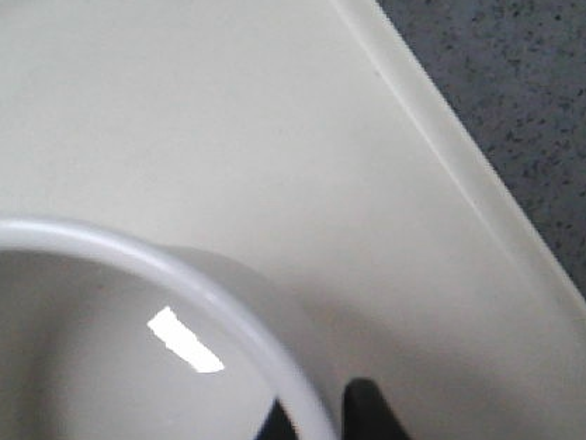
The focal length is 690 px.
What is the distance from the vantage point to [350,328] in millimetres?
228

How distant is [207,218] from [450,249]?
8.3 cm

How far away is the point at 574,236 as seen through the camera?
0.772 ft

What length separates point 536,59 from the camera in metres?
0.249

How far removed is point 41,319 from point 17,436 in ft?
0.093

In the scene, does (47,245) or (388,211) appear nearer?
(47,245)

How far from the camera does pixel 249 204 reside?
0.238 metres

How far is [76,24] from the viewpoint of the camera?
253mm

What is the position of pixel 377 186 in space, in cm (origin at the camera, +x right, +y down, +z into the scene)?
(2.9, -1.2, 23.8)

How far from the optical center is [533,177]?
24.0 cm

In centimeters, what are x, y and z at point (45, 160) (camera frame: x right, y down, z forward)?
(-8.4, -2.0, 24.3)

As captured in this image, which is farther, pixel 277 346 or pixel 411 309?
pixel 411 309

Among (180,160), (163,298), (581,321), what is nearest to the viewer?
(163,298)

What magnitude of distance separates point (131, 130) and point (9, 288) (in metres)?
0.113

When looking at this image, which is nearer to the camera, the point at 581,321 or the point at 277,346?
the point at 277,346

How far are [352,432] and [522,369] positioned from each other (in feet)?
0.482

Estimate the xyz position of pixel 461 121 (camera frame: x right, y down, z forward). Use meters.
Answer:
(0.060, -0.035, 0.245)

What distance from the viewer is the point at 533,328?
226 mm

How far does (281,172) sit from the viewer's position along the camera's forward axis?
0.787 feet

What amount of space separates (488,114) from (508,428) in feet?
0.353

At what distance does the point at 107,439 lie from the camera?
17.6 cm

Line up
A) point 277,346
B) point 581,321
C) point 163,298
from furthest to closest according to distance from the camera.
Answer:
point 581,321 > point 163,298 > point 277,346

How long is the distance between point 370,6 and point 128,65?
0.285ft
